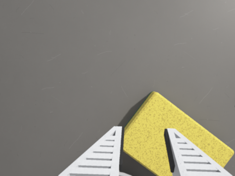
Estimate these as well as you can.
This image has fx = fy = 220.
Q: distance from camera to pixel [145, 27]?
A) 25.6 cm B) 49.5 cm
A: A
Q: Distance of the sponge at [151, 138] from the lens?
A) 14.2 cm B) 23.1 cm
A: B
Q: What distance separates pixel [196, 19] from the camera?
A) 3.6 cm B) 13.3 cm C) 25.4 cm D) 6.9 cm
A: C
Q: i need the depth for pixel [48, 32]
A) 25.8 cm B) 82.6 cm C) 56.1 cm D) 38.0 cm
A: A
Q: How much distance separates the camera from pixel [42, 129]?
A) 26.2 cm B) 42.2 cm C) 67.9 cm D) 16.2 cm
A: A
